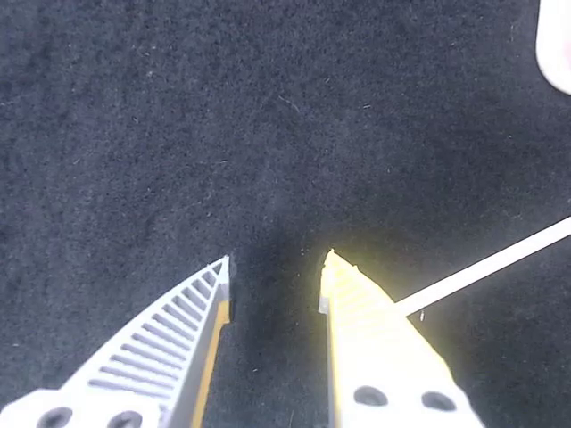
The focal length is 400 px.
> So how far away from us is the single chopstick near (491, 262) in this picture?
15.8 cm
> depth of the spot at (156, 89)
15.2 cm
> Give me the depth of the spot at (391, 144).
15.8 cm
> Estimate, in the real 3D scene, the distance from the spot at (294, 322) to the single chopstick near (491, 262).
8.0 cm
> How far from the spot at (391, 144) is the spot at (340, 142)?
2.0 cm
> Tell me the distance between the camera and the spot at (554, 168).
16.3 cm
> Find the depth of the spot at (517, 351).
15.7 cm
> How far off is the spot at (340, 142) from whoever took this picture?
15.6 cm
